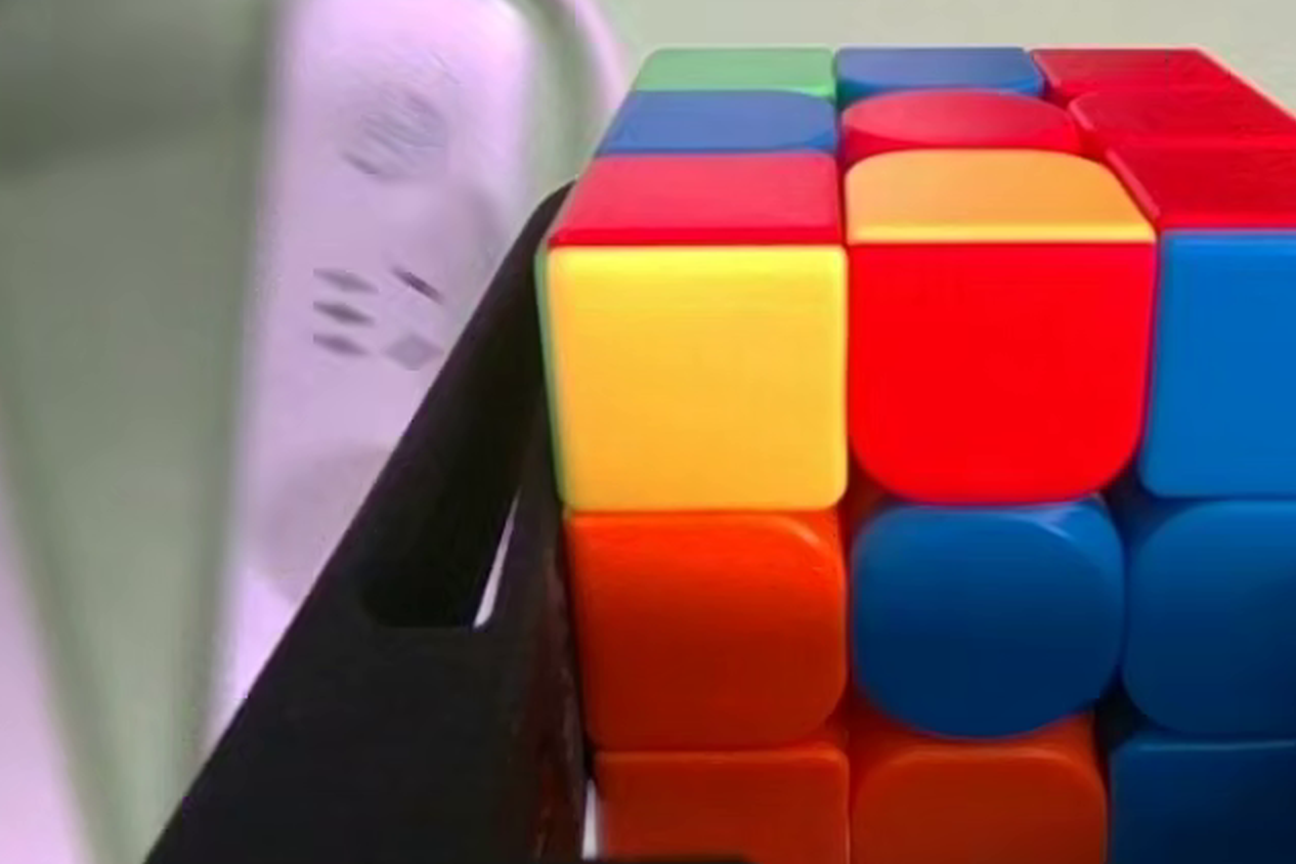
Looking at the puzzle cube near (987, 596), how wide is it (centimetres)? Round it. around 2 cm
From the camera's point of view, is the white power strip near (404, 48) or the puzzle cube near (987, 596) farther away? the white power strip
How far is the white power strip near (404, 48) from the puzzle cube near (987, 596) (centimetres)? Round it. around 22 cm
